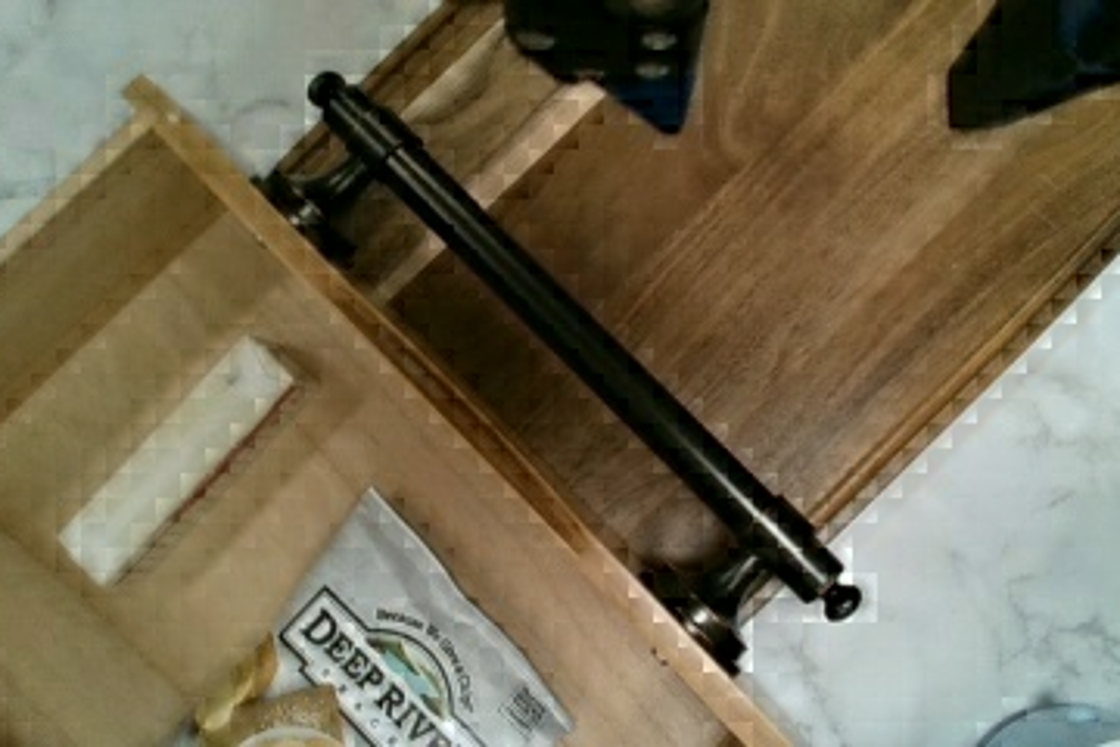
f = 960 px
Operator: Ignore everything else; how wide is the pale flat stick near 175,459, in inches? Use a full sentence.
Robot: The pale flat stick near 175,459 is approximately 1.1 in in width.
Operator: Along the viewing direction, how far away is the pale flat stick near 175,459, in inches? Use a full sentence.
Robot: The pale flat stick near 175,459 lies at roughly 15.5 in from the camera.
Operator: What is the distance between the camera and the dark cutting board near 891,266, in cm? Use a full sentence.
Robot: The estimated depth of the dark cutting board near 891,266 from the camera is 44.5 cm.
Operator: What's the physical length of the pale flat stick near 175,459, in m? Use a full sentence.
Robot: Based on the photo, the length of the pale flat stick near 175,459 is estimated at 0.113 m.
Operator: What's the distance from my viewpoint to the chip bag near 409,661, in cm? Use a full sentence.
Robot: Along the camera's viewing axis, the chip bag near 409,661 is 38.6 cm out.
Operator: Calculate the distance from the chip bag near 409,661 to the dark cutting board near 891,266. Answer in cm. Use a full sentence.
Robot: The chip bag near 409,661 and the dark cutting board near 891,266 are 27.3 cm apart.
